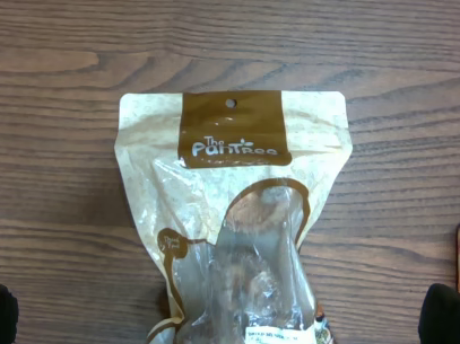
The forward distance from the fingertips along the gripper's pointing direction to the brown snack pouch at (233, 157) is 0.138 m.
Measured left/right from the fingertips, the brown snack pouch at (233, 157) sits 0.015 m to the right.
